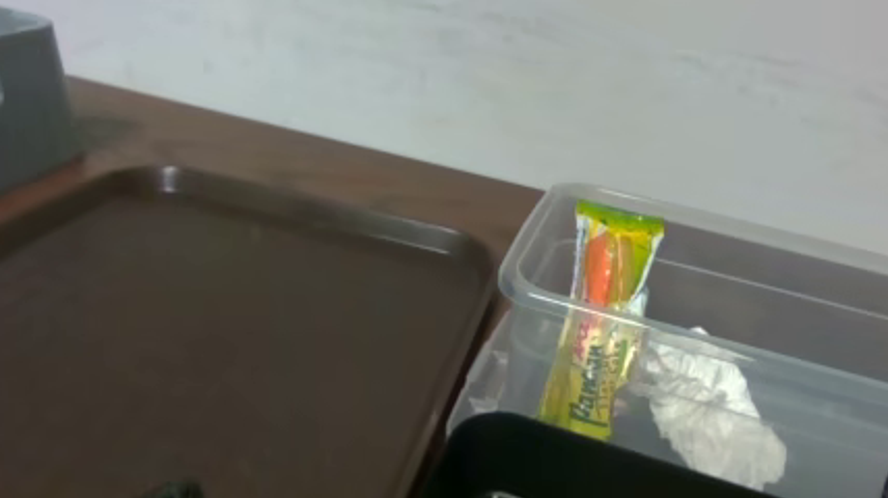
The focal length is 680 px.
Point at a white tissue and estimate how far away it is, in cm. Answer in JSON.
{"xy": [716, 434], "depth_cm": 32.8}
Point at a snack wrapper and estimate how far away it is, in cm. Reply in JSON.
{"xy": [621, 235], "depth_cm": 35.0}
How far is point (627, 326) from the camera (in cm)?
30.8
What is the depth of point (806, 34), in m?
0.510
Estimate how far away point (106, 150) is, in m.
0.546
